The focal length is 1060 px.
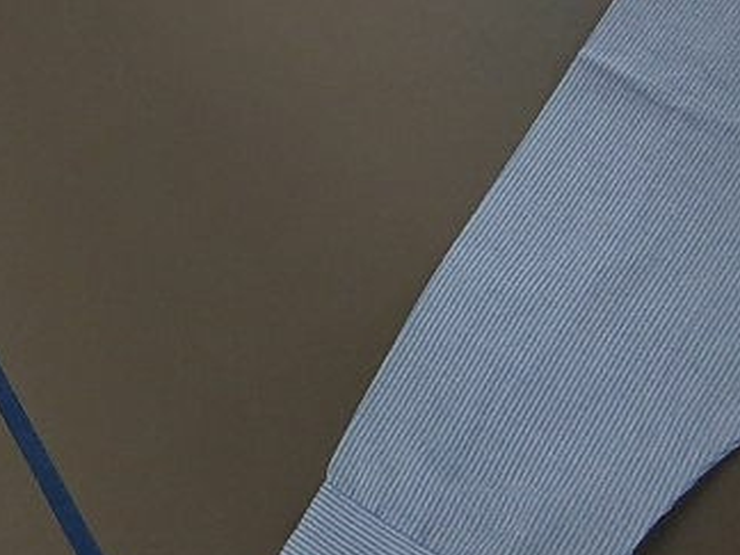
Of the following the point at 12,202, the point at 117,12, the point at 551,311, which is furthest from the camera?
the point at 117,12

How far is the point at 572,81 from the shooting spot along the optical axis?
532 mm

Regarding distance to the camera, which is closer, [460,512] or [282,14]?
[460,512]

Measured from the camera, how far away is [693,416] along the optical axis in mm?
475

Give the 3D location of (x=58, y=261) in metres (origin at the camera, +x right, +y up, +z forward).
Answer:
(-0.154, 0.007, 0.514)

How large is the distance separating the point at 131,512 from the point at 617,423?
0.215 m

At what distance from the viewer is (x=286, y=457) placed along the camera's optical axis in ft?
1.572

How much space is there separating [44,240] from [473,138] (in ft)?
0.719

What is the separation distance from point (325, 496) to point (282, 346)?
0.072 meters

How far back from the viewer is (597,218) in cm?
50.8

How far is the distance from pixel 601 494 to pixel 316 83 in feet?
0.779

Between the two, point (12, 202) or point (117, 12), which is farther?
point (117, 12)

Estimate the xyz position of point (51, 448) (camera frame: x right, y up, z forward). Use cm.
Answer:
(-14.6, -7.9, 48.4)

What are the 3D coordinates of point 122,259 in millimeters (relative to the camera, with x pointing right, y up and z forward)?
(-121, 8, 513)

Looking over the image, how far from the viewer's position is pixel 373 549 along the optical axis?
0.456m

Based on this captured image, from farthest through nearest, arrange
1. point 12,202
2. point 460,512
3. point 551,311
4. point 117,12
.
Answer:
point 117,12 → point 12,202 → point 551,311 → point 460,512

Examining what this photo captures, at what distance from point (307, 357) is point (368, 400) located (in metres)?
0.035

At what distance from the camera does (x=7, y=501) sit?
47.7 centimetres

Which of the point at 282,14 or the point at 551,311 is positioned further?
the point at 282,14

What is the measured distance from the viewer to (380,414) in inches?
18.86

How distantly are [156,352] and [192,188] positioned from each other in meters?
0.085

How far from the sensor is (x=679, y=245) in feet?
1.646

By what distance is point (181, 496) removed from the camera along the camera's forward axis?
475mm
